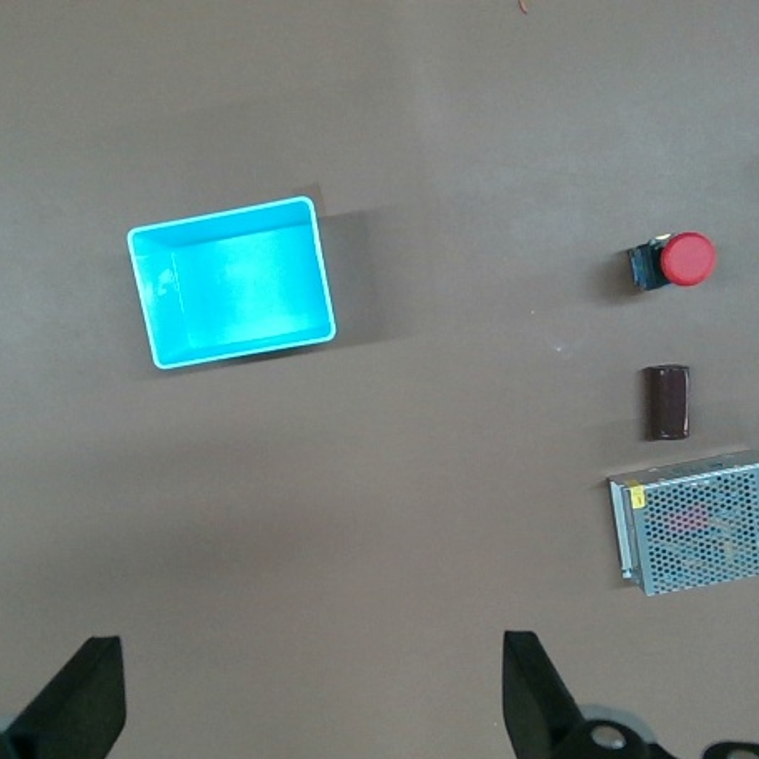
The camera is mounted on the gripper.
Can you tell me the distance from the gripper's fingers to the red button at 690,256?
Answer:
That's about 427 millimetres.
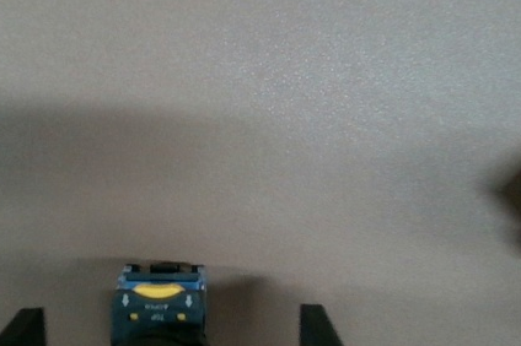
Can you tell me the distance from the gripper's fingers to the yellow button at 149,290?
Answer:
That's about 33 millimetres.
